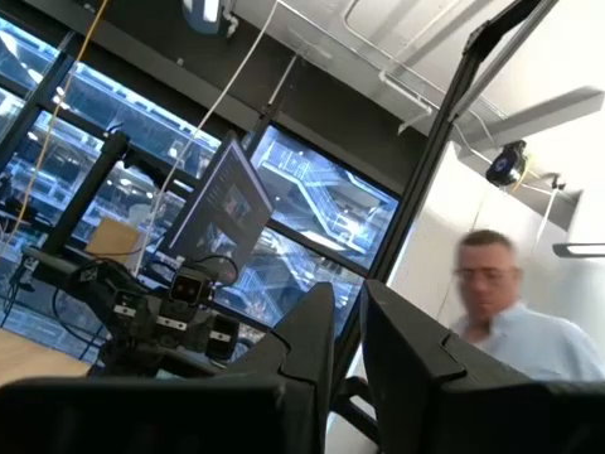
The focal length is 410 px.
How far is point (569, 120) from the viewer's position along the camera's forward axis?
7.749ft

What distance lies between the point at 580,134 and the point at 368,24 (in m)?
1.52

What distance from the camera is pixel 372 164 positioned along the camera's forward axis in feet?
10.68

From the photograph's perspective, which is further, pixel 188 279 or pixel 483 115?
pixel 483 115

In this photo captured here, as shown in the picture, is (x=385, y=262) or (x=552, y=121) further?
(x=552, y=121)

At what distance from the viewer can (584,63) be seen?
2.14 meters

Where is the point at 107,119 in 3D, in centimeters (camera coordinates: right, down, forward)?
(-133.7, -74.0, 282.3)

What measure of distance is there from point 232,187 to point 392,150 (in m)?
2.43

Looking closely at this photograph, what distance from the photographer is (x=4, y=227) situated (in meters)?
2.35

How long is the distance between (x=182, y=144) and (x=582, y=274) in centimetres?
296.6

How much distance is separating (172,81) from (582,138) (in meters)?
2.77

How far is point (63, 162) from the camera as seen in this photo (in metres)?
2.75

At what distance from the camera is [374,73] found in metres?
2.94

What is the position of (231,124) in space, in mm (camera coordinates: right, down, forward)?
(-521, -753, 3009)

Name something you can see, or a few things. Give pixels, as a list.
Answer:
- person (497, 315)

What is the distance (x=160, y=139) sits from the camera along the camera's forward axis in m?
2.89

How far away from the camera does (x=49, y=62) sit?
275.2 cm

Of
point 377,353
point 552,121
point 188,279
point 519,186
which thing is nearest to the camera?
point 377,353
